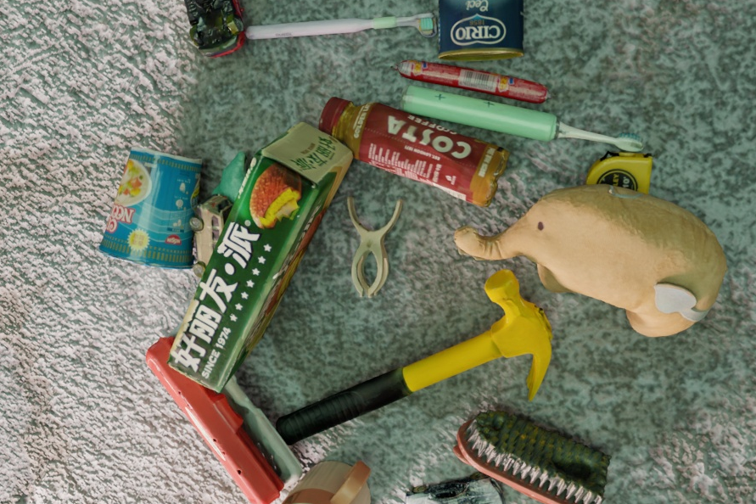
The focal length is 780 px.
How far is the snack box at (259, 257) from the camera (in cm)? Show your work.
Opposite edges: (317, 129), (190, 379)
Actual span across the line of sight ≈ 25.9 cm
Span in pixels = sqrt((317 - 190)^2 + (379 - 129)^2) = 280 px
Depth = focal length * actual span / span in pixels = 780 * 25.9 / 280 = 72.2 cm
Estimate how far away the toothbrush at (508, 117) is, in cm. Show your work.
Opposite edges: (402, 98), (642, 147)
Actual span across the line of sight ≈ 22.5 cm
Span in pixels = sqrt((642 - 402)^2 + (147 - 98)^2) = 245 px
Depth = focal length * actual span / span in pixels = 780 * 22.5 / 245 = 71.6 cm
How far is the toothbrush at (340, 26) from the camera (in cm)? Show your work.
Opposite edges: (246, 28), (436, 25)
Actual span across the line of sight ≈ 18.2 cm
Span in pixels = sqrt((436 - 246)^2 + (28 - 25)^2) = 190 px
Depth = focal length * actual span / span in pixels = 780 * 18.2 / 190 = 74.7 cm
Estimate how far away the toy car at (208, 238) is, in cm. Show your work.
Opposite edges: (226, 197), (194, 274)
Actual span across the line of sight ≈ 8.3 cm
Span in pixels = sqrt((226 - 194)^2 + (274 - 197)^2) = 83 px
Depth = focal length * actual span / span in pixels = 780 * 8.3 / 83 = 78.0 cm
